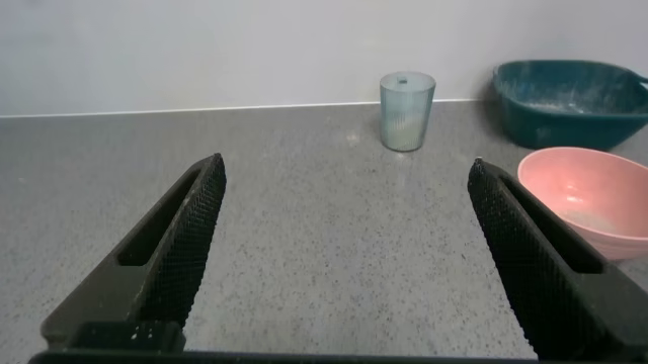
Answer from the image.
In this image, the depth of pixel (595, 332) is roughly 0.064 meters.
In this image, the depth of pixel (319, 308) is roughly 0.334 meters.
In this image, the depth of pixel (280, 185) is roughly 0.501 meters.
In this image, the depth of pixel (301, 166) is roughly 0.536 meters.
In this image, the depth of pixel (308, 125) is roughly 0.641 meters.
